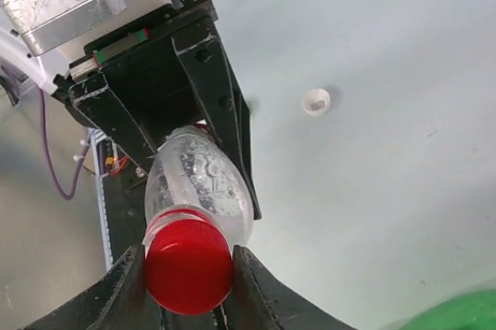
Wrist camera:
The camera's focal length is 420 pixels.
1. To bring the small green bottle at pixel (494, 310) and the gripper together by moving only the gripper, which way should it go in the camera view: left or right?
right
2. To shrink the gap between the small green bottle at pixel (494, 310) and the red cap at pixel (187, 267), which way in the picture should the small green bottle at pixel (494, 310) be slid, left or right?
left
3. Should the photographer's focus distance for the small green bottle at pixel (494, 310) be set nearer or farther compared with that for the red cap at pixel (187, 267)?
farther
